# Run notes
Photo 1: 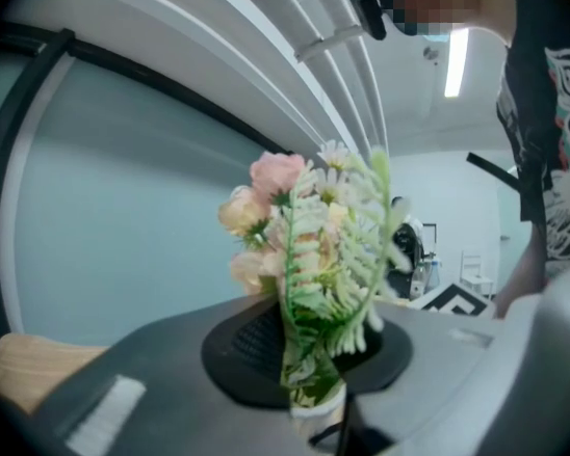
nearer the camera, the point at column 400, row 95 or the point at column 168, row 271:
The point at column 168, row 271.
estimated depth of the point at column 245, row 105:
76 cm.
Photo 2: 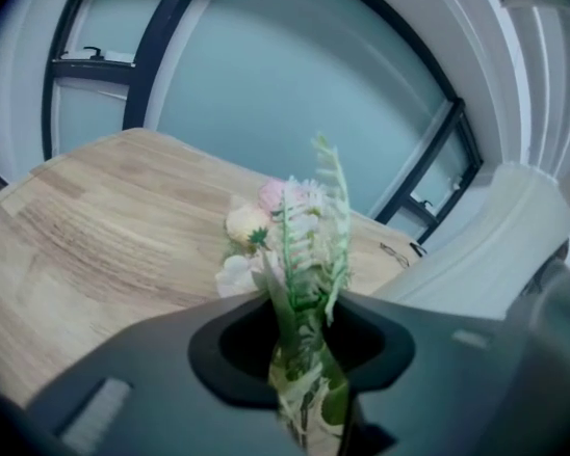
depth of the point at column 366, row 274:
33 cm.
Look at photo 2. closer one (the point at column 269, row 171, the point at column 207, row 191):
The point at column 207, row 191.
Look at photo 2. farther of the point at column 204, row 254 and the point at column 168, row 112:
The point at column 168, row 112.
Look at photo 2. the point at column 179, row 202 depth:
23 cm.
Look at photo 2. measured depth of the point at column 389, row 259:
43 cm.
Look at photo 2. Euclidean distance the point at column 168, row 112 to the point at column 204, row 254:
84 cm.
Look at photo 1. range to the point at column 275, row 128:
98 cm.
